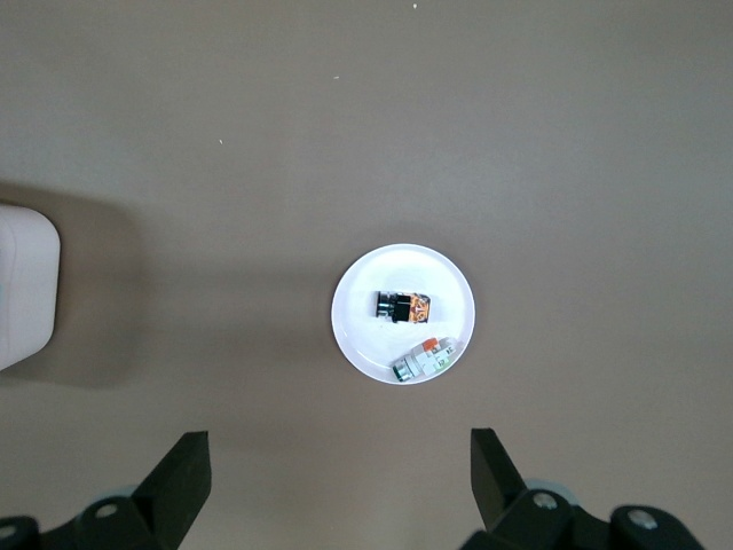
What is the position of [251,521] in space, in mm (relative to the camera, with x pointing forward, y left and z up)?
(626, 167, -349)

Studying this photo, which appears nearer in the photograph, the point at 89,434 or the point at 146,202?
the point at 146,202

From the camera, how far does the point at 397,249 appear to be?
1.877ft

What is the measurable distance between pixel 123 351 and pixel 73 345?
68 millimetres

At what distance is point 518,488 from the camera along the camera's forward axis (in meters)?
0.114

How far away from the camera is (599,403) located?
1.966 ft

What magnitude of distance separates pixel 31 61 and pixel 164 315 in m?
0.361

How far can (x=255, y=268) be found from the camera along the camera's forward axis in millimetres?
585

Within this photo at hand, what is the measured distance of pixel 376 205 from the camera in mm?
574

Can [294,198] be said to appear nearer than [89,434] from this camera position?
Yes

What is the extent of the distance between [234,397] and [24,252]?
0.988 ft

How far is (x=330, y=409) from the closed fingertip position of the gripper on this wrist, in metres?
0.460

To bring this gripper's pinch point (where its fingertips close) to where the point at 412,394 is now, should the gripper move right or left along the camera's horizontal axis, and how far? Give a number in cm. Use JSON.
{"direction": "right", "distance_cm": 7.0}

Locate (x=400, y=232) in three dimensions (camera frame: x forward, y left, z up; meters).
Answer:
(0.577, -0.041, 0.058)

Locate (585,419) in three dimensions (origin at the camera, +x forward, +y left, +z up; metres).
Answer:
(0.602, -0.297, -0.196)

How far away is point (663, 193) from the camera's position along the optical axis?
56.6 centimetres

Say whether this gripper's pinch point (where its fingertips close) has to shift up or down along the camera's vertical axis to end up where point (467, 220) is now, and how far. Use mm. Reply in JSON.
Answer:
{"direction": "up", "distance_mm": 133}

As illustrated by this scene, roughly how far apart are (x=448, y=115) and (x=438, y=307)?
0.247 m

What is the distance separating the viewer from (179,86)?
559mm

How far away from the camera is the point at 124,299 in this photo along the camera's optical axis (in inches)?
23.30

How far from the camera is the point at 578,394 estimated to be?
23.55 inches

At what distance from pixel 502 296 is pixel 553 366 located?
0.120 meters

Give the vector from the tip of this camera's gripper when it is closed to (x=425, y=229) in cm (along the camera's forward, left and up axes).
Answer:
(41.3, -8.4, 12.1)

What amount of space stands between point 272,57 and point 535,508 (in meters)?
0.581

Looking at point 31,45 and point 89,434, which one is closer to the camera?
point 31,45
